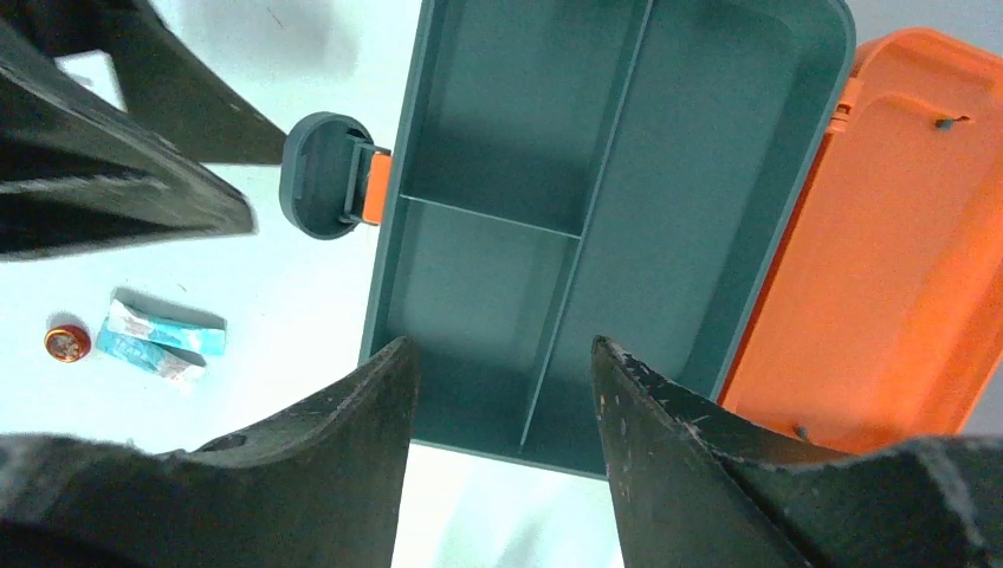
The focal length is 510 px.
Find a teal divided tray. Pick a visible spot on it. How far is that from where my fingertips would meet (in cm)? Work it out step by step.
Where the fingertips would meet: pixel (503, 344), depth ≈ 14.9 cm
Teal divided tray: pixel (614, 121), depth ≈ 18.8 cm
Forward = object depth - fingertip depth = 18.8 - 14.9 = 3.9 cm
Right of the fingertips ≈ 4.1 cm
Down from the fingertips ≈ -7.8 cm
Distance = sqrt(forward^2 + right^2 + down^2) = sqrt(3.9^2 + 4.1^2 + (-7.8)^2) = 9.6 cm
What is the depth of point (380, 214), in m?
0.196
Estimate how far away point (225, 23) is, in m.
0.292
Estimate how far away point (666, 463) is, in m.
0.082
